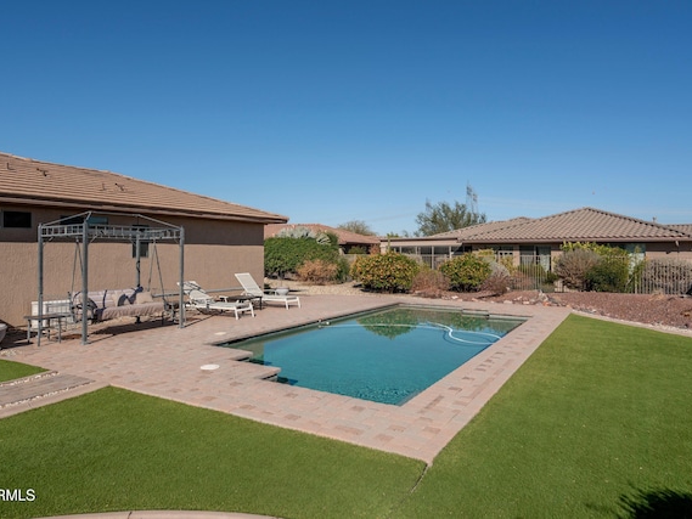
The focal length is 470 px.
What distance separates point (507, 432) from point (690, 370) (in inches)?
212

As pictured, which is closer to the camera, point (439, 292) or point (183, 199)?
point (183, 199)

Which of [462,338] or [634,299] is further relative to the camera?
[634,299]

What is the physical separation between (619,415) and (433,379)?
3.41 metres

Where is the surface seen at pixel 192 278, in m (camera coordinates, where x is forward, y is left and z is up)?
(17.13, 5.59, -0.71)

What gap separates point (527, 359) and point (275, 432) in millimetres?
5940

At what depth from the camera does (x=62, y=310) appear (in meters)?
11.7

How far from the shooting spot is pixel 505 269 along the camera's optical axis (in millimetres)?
23204

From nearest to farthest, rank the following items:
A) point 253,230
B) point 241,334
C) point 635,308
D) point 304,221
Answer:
point 241,334 → point 635,308 → point 253,230 → point 304,221

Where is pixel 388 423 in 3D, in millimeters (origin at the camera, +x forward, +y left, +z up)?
(5749, -514, -1992)

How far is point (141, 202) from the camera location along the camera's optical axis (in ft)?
50.5

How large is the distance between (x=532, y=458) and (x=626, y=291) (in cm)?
1931

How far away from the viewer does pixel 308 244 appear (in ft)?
99.3

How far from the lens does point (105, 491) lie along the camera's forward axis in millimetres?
4026

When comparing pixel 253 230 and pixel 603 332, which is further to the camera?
pixel 253 230

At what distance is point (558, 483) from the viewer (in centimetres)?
429

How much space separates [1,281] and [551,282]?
2250 centimetres

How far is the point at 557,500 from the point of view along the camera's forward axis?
400 centimetres

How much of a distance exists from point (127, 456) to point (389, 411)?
10.4 feet

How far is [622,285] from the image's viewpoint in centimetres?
2090

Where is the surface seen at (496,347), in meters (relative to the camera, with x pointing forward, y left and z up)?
(10.59, -3.35, -1.95)

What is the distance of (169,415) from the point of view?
19.5ft

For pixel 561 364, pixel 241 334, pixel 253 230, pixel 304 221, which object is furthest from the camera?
pixel 304 221
